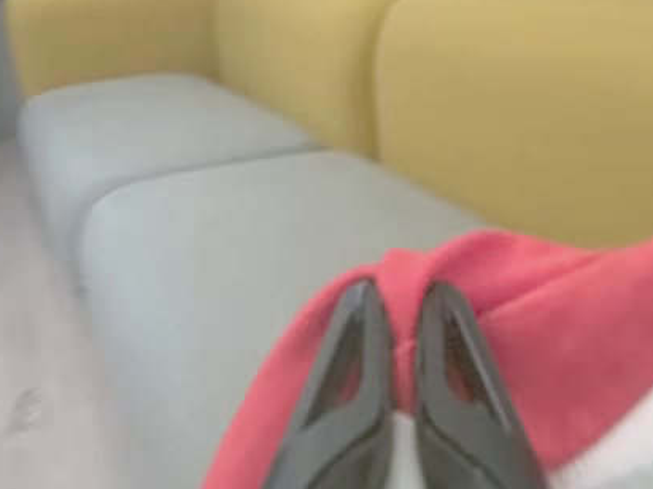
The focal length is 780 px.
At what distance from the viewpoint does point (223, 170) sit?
1475mm

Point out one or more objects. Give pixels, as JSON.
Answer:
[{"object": "cloth", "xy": [652, 335]}]

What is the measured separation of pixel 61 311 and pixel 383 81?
88.9cm

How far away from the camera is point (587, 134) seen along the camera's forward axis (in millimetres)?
999

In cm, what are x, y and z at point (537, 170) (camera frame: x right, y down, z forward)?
(31.1, -10.8, 111.3)

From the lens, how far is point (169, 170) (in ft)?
5.01

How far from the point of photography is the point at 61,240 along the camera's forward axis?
5.489 ft

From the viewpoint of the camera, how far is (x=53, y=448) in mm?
1331

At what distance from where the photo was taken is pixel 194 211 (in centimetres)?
127.4

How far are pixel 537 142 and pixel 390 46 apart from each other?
0.50 meters

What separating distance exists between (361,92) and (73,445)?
34.67 inches

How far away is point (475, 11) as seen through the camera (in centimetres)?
126.2

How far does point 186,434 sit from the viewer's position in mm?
779

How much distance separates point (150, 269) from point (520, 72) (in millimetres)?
603

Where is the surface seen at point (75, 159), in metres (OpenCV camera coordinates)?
(-0.539, -0.185, 1.739)
